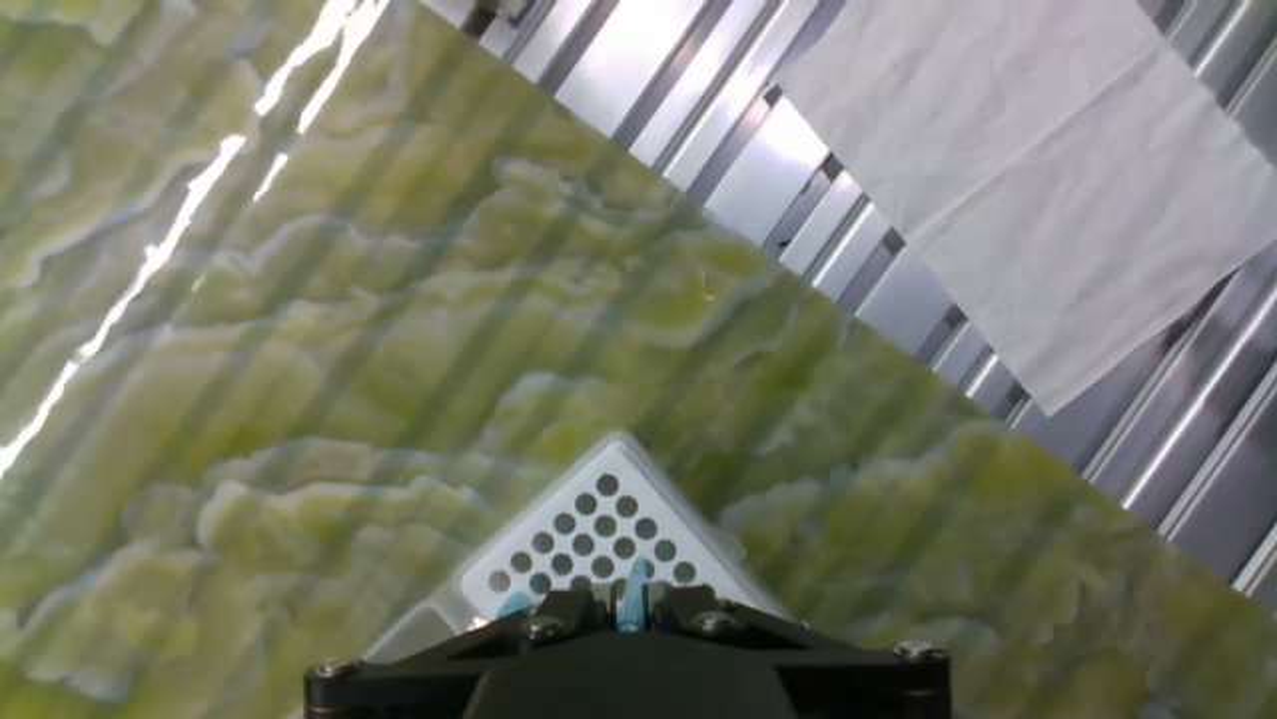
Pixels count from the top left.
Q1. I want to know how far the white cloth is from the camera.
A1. 14.9 inches

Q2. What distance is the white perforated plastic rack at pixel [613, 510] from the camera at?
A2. 12.7 inches

